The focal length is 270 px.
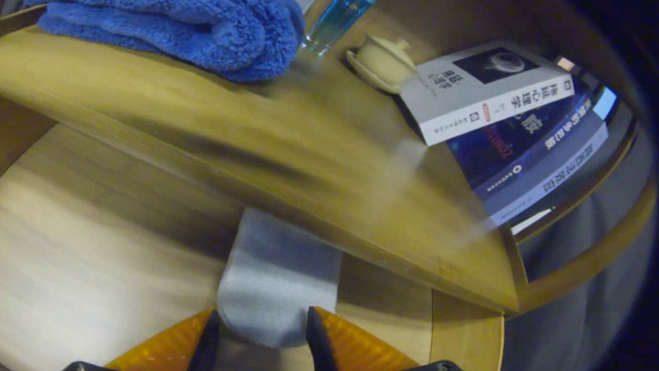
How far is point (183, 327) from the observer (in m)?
0.098

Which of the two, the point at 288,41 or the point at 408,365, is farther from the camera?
the point at 288,41

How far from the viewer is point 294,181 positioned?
0.107 m

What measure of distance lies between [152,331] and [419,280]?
0.531 feet

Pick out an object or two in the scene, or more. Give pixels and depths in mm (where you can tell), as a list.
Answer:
- countertop (269,143): 113 mm
- folded blue towel (168,14)
- lidded cream cup (382,61): 294 mm
- blue bottle (343,14): 271 mm
- pale grey folded cloth (277,275)

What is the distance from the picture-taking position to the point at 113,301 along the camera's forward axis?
0.362 ft

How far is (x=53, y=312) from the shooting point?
78mm

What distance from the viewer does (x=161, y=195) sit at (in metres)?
0.172

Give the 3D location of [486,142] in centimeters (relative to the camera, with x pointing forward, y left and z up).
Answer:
(32.4, -21.9, 7.1)

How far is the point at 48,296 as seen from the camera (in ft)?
0.265

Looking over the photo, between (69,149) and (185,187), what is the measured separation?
4.25 inches

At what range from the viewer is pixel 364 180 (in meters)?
0.143

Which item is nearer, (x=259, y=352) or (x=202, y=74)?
(x=202, y=74)

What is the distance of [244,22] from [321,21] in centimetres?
24.8

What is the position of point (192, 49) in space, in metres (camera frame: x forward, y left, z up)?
(0.101, 0.058, 0.076)

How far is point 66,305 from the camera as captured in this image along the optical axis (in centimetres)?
8.7

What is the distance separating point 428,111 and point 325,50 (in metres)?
0.154
